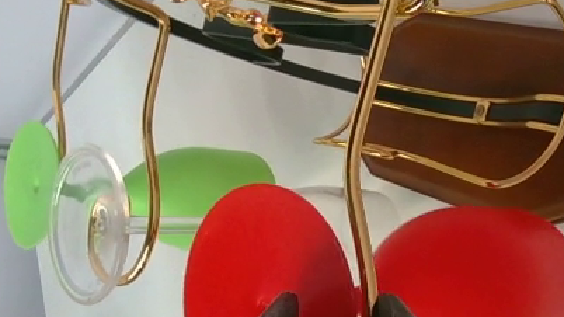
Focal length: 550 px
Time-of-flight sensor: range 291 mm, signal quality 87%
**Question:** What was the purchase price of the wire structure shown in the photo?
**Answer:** The purchase price cannot be determined from the photo.

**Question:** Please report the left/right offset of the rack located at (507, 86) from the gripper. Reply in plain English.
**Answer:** Lining my fingers up with the rack located at (507, 86) takes a sideways move of 122 mm right.

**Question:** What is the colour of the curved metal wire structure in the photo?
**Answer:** Shiny gold

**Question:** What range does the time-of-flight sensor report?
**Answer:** The time-of-flight sensor reports a range of 291 mm.

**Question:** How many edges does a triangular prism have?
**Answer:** Nine edges

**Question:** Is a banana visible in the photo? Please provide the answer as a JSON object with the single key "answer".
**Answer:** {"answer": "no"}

